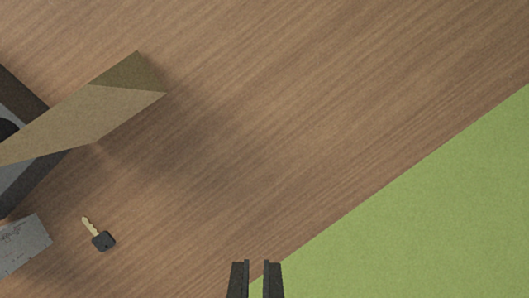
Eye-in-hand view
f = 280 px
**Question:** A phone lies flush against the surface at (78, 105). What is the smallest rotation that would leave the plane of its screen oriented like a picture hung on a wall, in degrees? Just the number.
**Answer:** 0

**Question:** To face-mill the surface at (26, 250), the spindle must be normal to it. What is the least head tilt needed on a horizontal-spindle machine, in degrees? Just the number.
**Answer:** 0

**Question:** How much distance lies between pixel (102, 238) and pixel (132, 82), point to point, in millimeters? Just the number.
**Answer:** 207

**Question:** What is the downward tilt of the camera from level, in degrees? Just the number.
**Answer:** 80

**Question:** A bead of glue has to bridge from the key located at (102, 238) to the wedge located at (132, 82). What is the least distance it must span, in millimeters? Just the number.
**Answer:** 89

